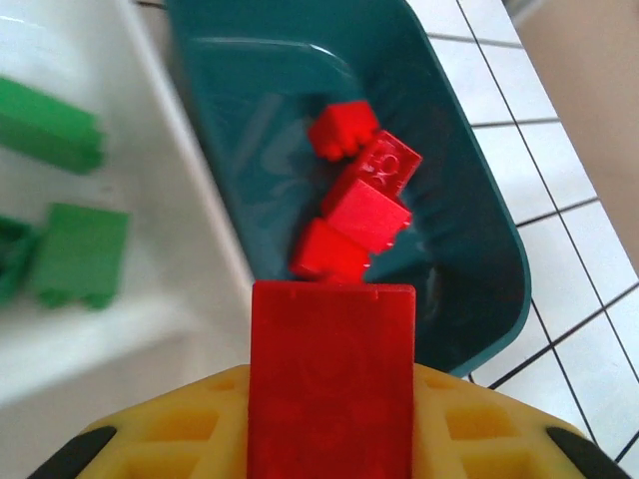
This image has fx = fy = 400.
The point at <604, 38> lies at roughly 45 centimeters from the camera.
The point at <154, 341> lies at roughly 18 centimeters from the camera.
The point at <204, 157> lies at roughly 15 centimeters from the camera.
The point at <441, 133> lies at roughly 25 centimeters from the camera.
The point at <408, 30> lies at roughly 25 centimeters from the camera.
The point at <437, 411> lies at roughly 6 centimeters from the camera.
